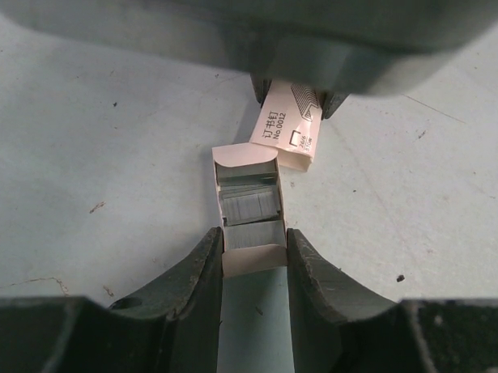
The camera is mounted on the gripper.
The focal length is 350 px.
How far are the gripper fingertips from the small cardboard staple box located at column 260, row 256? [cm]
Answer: Around 1.2 centimeters.
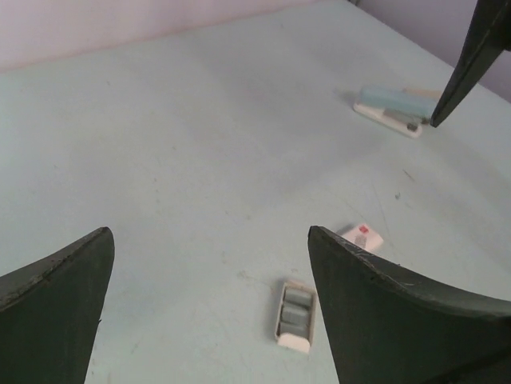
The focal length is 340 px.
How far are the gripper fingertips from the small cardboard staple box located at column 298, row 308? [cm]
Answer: Around 22.6 centimeters.
